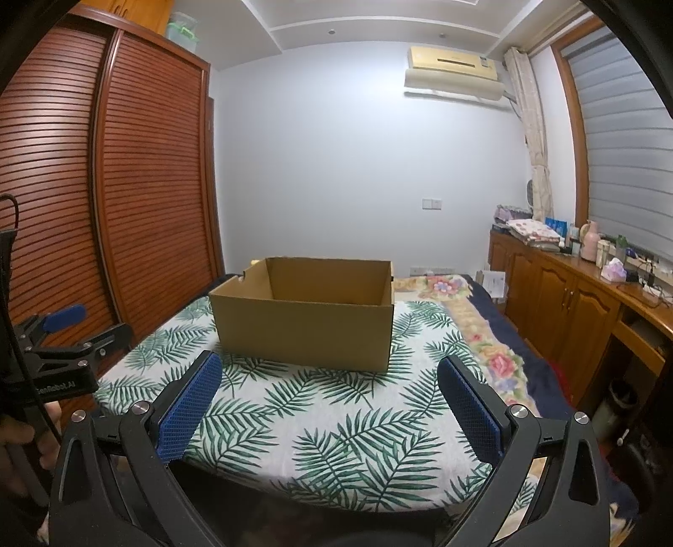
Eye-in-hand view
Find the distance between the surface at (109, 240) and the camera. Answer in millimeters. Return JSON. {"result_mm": 664}
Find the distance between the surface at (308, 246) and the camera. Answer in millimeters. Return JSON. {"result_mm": 2331}
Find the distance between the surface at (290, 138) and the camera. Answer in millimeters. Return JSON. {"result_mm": 2011}
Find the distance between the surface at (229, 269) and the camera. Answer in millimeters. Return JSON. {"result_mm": 2525}
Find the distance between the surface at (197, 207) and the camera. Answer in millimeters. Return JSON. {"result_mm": 1212}
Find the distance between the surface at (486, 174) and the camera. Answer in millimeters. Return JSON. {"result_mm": 1862}
